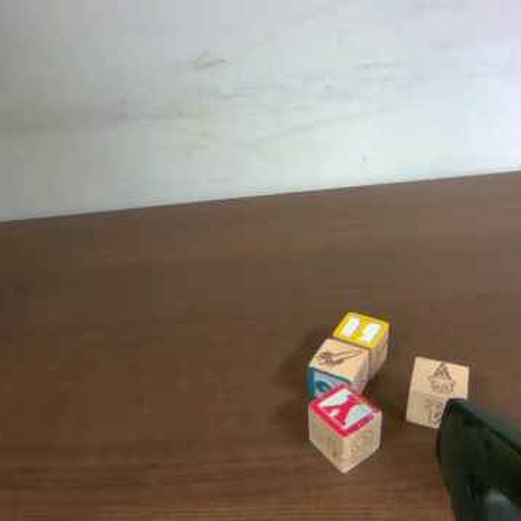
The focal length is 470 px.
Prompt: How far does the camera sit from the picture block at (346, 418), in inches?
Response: 10.3 inches

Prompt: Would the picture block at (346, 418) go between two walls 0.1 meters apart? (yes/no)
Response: Yes

